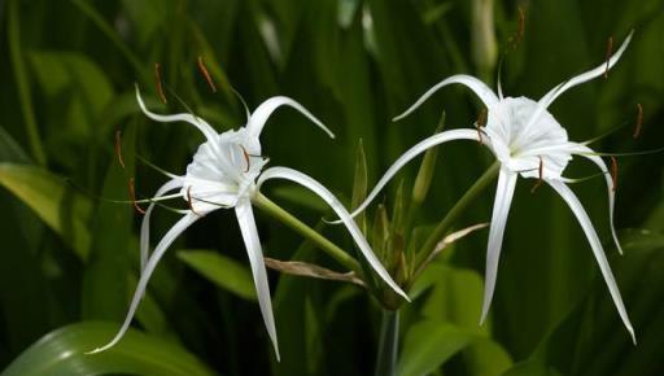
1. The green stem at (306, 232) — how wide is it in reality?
Something like 5 mm.
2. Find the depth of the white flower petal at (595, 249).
Depth: 641 mm.
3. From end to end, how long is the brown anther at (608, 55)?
Around 19 mm long.
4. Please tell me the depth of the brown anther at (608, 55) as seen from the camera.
It's roughly 689 mm from the lens.
